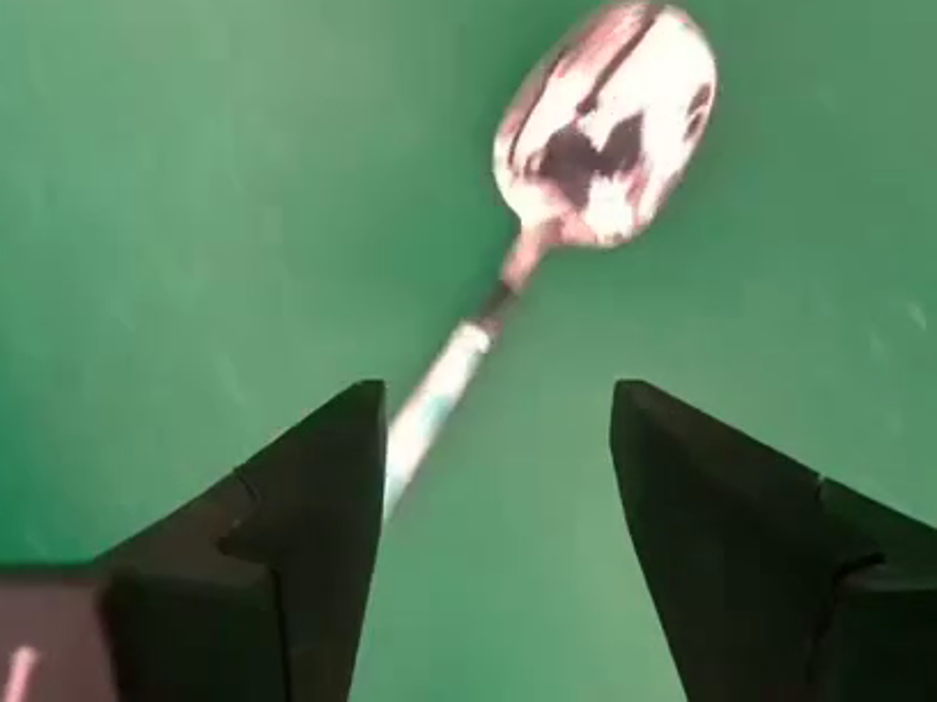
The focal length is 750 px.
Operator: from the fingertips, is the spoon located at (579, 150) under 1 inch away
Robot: no
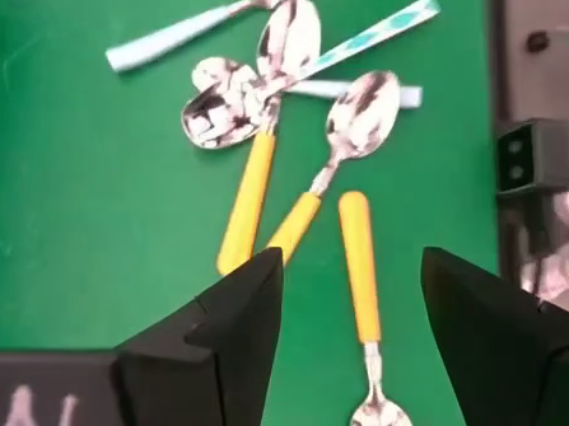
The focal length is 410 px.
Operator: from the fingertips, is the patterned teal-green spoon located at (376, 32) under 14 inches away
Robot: yes
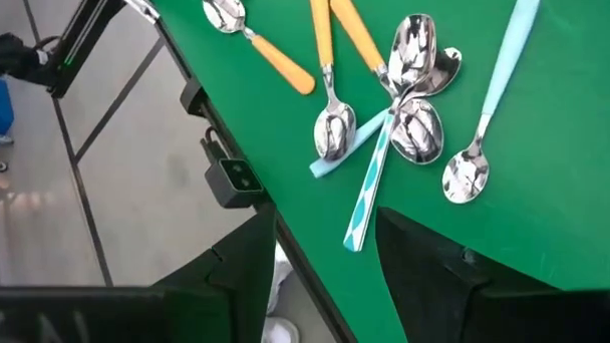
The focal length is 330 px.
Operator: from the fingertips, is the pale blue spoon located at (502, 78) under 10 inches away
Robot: yes
